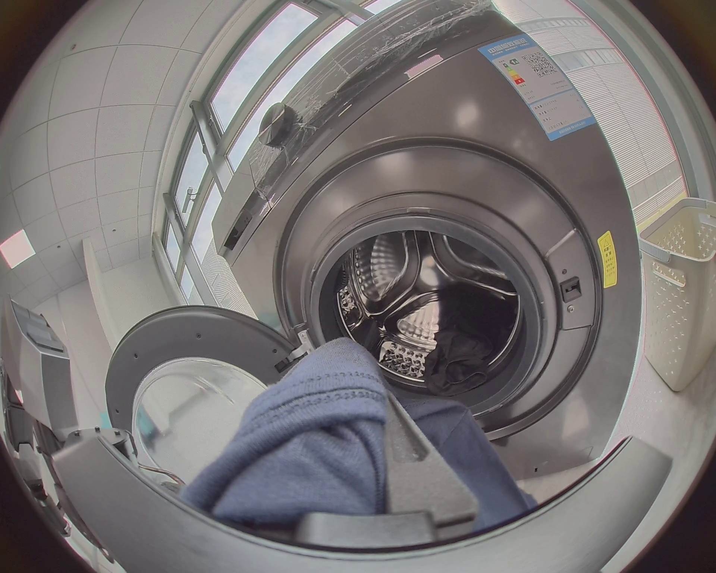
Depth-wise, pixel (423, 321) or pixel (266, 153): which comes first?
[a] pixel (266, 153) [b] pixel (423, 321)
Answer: [a] pixel (266, 153)
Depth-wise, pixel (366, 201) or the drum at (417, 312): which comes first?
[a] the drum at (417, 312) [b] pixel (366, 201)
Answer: [b] pixel (366, 201)
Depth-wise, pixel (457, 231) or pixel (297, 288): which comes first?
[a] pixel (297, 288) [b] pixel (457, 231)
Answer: [b] pixel (457, 231)
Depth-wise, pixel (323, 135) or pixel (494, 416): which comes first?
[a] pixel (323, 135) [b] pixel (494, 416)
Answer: [a] pixel (323, 135)
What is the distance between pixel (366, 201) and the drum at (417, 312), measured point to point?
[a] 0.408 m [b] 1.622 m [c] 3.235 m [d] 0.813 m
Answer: [a] 0.408 m
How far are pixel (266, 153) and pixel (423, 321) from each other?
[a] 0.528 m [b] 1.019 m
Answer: [a] 0.528 m
